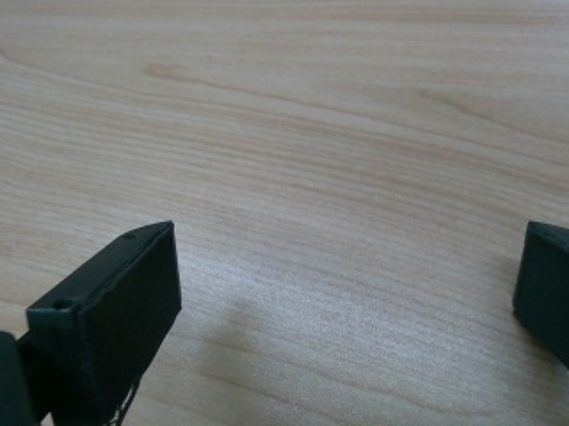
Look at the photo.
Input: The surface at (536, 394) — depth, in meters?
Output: about 0.086 meters
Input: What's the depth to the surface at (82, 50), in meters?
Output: about 0.189 meters
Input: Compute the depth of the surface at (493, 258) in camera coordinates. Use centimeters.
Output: about 10.2 centimeters
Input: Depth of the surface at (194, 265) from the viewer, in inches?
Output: about 4.8 inches
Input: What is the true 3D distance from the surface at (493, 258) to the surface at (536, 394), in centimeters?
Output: about 3.4 centimeters
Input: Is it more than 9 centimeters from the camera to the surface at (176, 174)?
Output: yes
